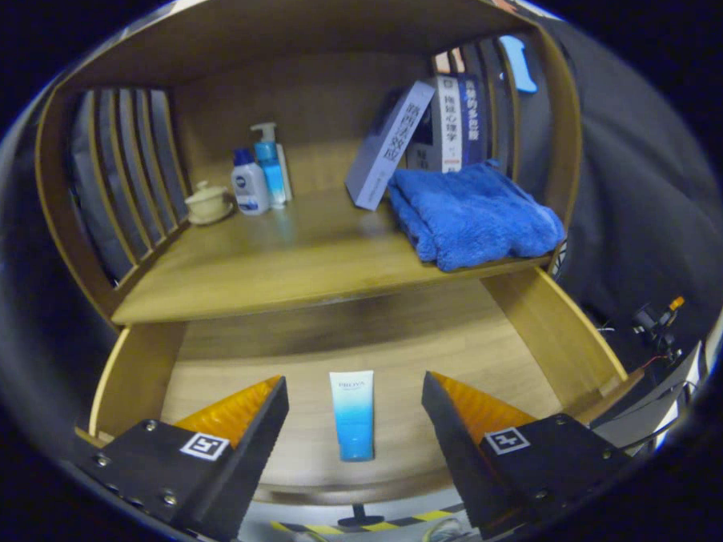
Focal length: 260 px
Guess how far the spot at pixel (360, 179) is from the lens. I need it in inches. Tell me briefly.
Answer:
Looking through the camera, the spot at pixel (360, 179) is about 15.5 inches away.
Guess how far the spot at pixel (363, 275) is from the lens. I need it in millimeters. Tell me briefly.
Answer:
Seen from the camera, the spot at pixel (363, 275) lies at a depth of 248 millimeters.
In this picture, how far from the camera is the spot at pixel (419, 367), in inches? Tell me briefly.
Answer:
In camera coordinates, the spot at pixel (419, 367) has a depth of 11.1 inches.
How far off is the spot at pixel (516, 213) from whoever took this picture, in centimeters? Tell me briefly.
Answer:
In this image, the depth of the spot at pixel (516, 213) is roughly 22.8 centimeters.
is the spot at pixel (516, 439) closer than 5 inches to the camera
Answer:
Yes
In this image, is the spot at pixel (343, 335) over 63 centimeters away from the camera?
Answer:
No
